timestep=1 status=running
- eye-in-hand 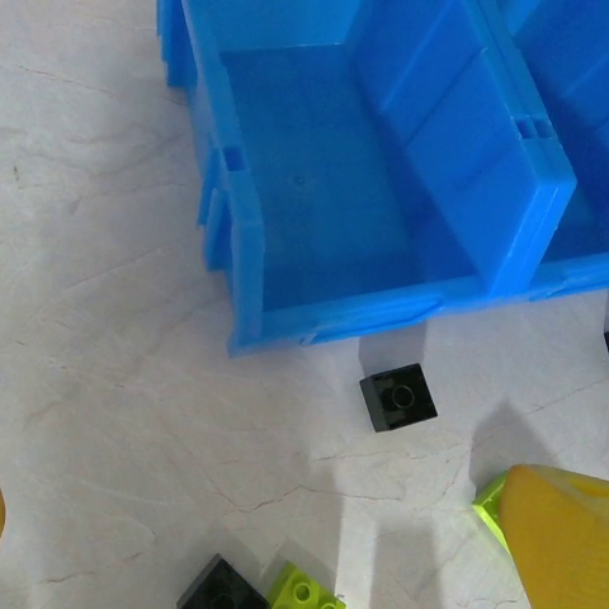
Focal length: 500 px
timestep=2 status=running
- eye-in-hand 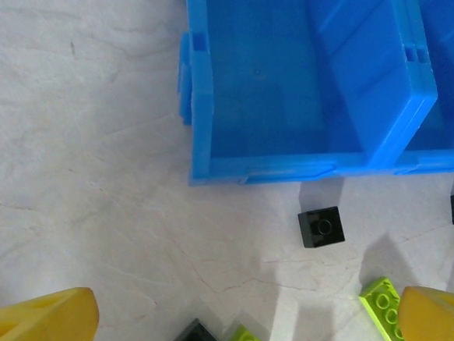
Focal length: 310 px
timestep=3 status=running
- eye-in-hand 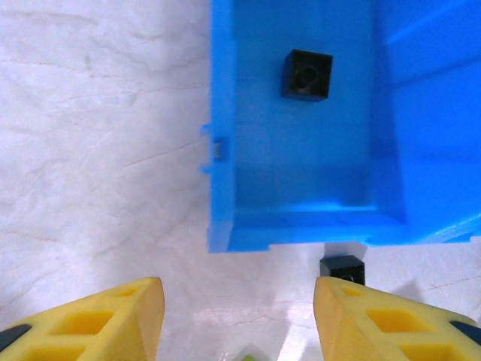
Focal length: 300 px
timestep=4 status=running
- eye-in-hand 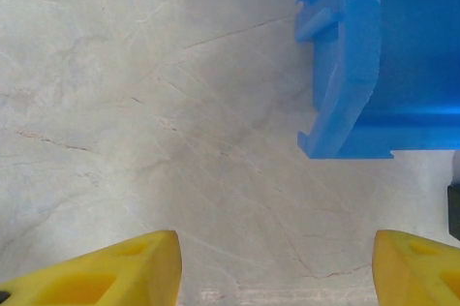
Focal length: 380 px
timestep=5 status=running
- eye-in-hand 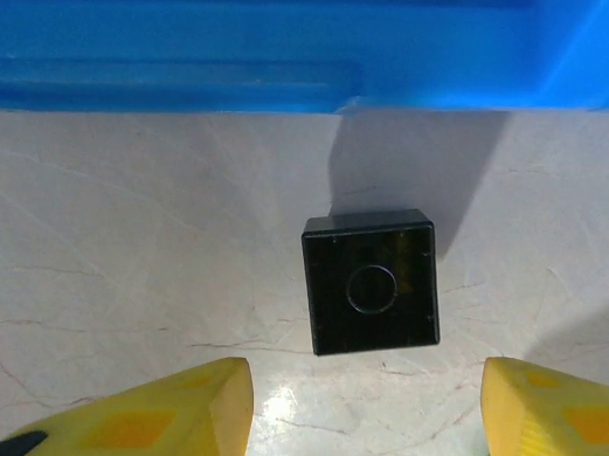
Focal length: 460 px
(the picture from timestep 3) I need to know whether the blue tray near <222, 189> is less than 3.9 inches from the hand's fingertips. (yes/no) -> Yes.
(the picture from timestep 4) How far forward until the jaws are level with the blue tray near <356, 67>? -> Approx. 1.6 inches.
